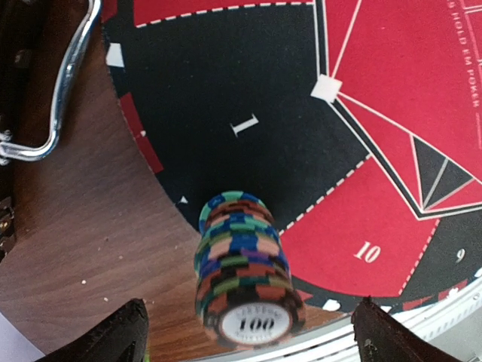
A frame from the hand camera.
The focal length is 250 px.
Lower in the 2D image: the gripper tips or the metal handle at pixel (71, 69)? the gripper tips
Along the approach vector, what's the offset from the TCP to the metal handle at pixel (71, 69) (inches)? 1.9
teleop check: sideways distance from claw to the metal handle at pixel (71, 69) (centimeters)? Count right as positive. -9.2
